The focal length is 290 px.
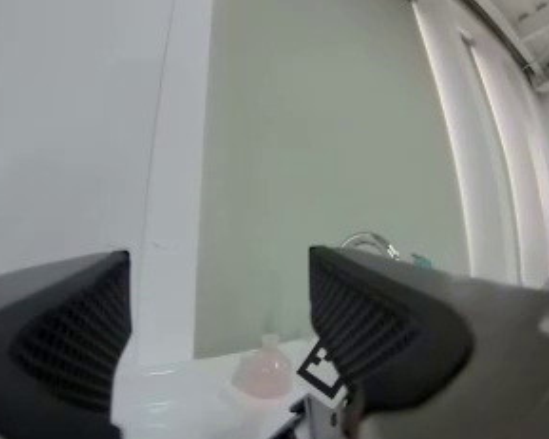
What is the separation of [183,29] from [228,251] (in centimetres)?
52.3

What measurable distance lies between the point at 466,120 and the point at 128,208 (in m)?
1.759

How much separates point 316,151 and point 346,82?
0.364 metres

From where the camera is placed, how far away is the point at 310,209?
0.849 m

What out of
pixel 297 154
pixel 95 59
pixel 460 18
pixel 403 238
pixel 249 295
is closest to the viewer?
pixel 95 59

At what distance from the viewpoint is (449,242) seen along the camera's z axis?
4.408 ft

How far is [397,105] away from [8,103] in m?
1.395

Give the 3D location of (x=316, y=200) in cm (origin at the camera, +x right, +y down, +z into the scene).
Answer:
(12.3, -5.3, 86.5)

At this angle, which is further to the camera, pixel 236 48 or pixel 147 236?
pixel 236 48

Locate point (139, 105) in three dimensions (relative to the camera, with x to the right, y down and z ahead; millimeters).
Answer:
(-242, -195, 447)

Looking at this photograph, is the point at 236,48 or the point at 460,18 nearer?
the point at 236,48

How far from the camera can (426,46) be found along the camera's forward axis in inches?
62.09

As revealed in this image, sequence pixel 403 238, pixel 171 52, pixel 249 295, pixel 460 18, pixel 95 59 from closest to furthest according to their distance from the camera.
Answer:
pixel 95 59 < pixel 171 52 < pixel 249 295 < pixel 403 238 < pixel 460 18

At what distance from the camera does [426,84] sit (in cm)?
145.5

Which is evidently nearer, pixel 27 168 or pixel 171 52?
pixel 27 168

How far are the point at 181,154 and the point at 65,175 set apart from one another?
20.4 centimetres

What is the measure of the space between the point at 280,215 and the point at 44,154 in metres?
0.572

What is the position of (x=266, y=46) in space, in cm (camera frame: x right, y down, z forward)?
(-0.9, -54.8, 81.0)

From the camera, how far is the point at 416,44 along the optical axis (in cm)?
150.1

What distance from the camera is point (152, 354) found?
45.3 centimetres

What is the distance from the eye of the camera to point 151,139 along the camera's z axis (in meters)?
0.460

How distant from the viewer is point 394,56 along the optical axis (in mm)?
1288

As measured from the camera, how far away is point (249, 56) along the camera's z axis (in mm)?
767
